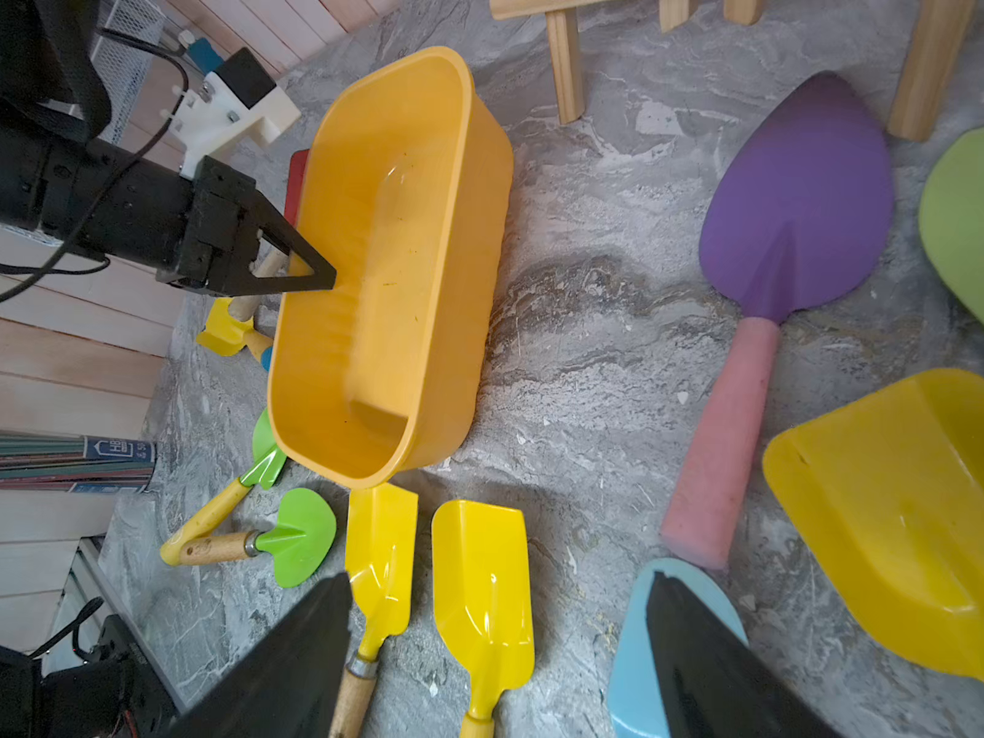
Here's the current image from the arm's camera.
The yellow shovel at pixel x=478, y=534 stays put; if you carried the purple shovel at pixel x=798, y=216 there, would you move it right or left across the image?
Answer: Left.
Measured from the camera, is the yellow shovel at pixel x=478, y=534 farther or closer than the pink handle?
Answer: Farther.
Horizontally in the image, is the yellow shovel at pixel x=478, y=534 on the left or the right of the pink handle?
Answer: Left.
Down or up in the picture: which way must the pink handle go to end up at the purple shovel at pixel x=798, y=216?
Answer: Up.
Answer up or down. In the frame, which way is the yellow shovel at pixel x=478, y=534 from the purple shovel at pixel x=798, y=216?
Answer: Down.
